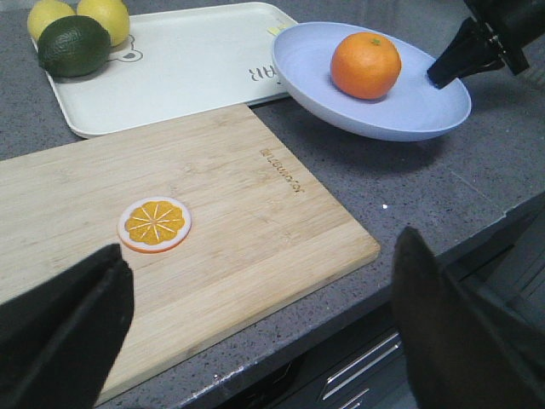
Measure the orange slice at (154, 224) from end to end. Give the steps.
Real size ≈ 5.6 cm
Edges: (117, 224), (190, 224)
Size in the image = 190 - 117 = 73 px
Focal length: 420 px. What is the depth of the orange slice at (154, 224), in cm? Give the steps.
Depth = focal length · real size / size in the image = 420 · 5.6 / 73 = 32.2 cm
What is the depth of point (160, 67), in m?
0.544
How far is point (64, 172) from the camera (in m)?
0.371
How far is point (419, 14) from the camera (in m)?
0.761
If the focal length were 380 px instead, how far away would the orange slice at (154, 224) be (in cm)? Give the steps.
Depth = focal length · real size / size in the image = 380 · 5.6 / 73 = 29.2 cm
